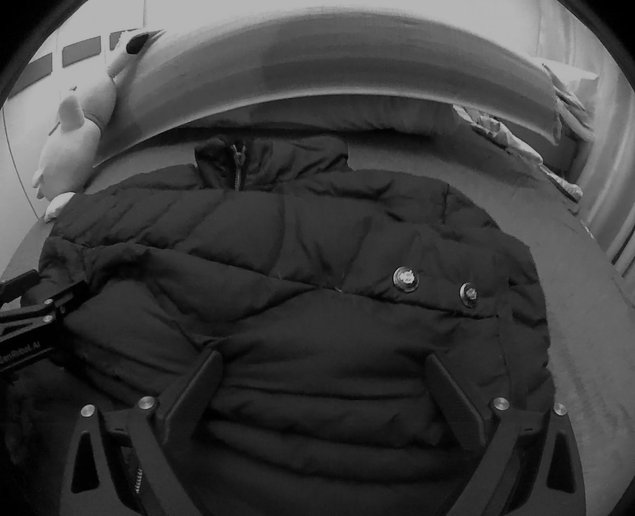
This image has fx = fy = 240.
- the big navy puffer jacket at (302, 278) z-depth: 124 millimeters
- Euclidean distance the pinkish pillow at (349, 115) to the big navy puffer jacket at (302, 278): 393 millimeters
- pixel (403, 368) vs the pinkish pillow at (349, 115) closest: pixel (403, 368)
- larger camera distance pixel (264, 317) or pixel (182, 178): pixel (182, 178)
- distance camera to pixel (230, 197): 147 millimeters
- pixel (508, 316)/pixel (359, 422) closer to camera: pixel (359, 422)
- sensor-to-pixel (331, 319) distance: 112 millimeters
